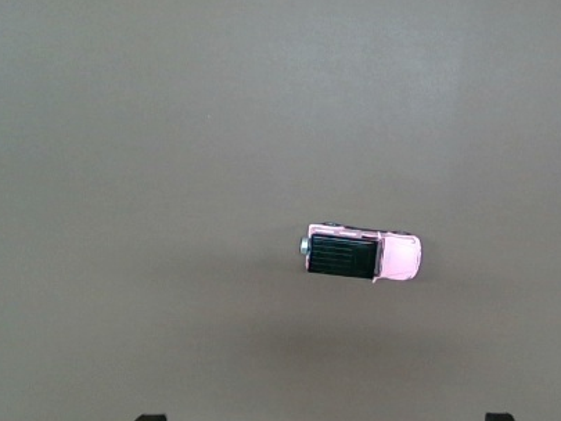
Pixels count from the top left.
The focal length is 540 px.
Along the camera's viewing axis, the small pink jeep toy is 0.570m out.
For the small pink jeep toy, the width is 0.054m.
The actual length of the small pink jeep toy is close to 0.131m.
